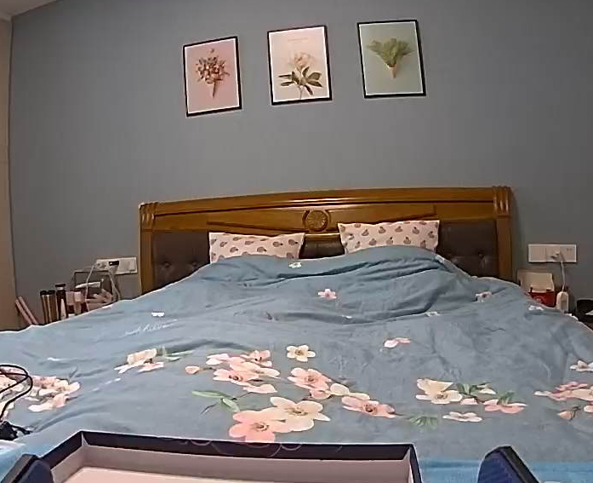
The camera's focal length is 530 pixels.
[INFO] the surface at column 517, row 330 vs the surface at column 76, row 237 farther: the surface at column 76, row 237
[INFO] the surface at column 171, row 3 z distance from camera: 2.63 m
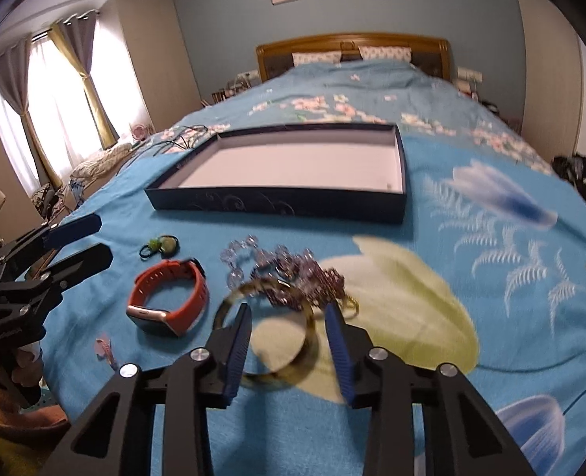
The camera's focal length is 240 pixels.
[INFO] the surface at column 291, row 154 vs the shallow dark blue box near column 280, row 206 farther: the surface at column 291, row 154
[INFO] the surface at column 307, row 144 z distance from camera: 0.34 m
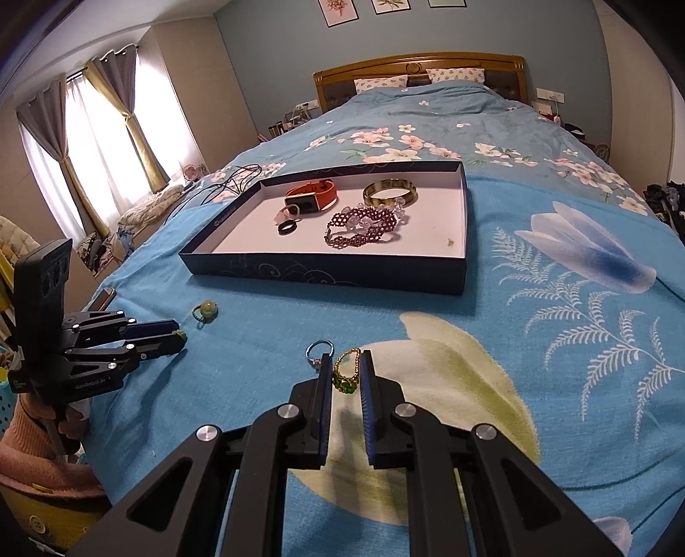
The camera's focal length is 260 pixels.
[INFO] the dark blue tray near column 343, row 274 vs the surface at column 271, row 76 farther: the surface at column 271, row 76
[INFO] the green stone near column 346, row 384 z distance from camera: 0.12 m
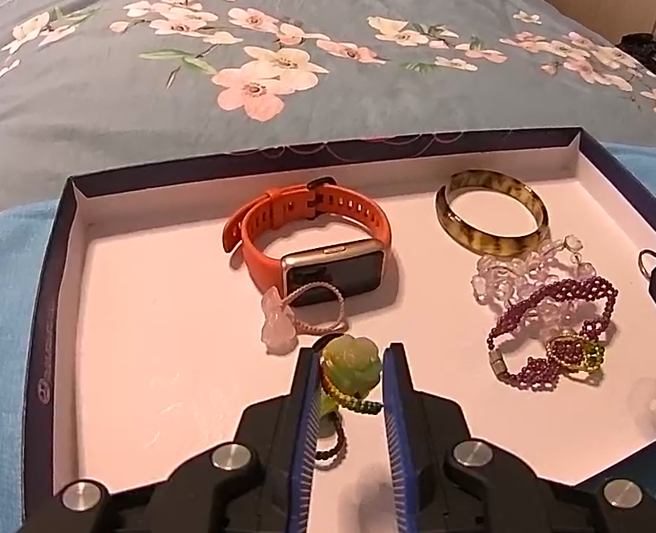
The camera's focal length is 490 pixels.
[INFO] the surface at column 459, row 88 vs the surface at column 170, row 211 farther: the surface at column 459, row 88
[INFO] the surface at column 569, row 397 z distance from camera: 0.18 m
